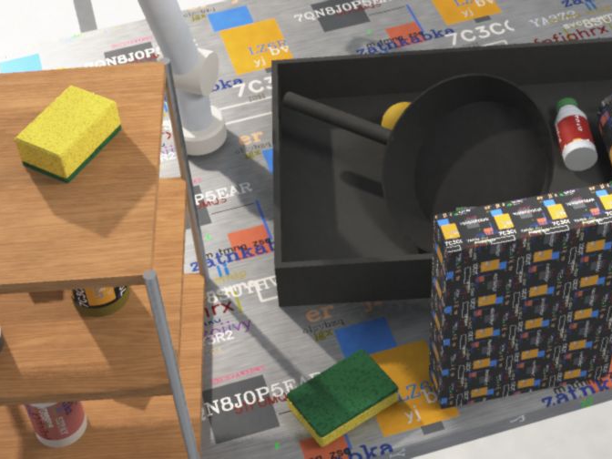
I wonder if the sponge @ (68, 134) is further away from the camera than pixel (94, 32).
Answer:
Nope.
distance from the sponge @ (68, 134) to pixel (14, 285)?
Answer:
0.16 meters.
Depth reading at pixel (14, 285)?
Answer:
1.06 meters.
